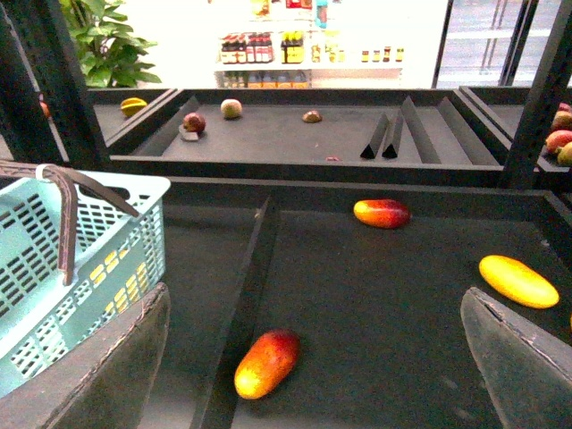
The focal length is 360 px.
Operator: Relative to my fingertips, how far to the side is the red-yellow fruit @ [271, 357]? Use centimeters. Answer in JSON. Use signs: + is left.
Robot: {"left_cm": 3.0}
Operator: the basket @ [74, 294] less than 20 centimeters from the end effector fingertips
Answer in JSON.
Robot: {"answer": false}
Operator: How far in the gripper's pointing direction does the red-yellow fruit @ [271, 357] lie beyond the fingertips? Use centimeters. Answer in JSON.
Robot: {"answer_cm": 25.7}
